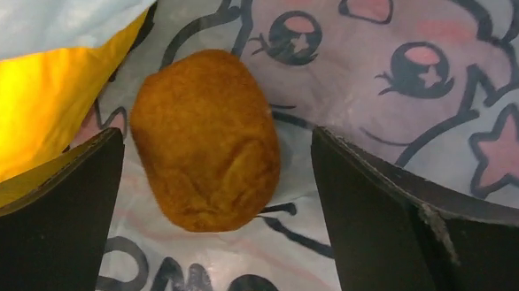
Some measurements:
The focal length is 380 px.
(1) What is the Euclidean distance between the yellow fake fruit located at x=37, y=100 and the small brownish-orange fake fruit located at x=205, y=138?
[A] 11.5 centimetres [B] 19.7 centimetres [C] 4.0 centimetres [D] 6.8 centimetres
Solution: D
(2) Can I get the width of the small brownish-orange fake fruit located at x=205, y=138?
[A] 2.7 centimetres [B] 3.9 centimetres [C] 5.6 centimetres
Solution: C
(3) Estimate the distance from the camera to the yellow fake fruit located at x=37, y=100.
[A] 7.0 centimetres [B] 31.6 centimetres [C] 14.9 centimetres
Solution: C
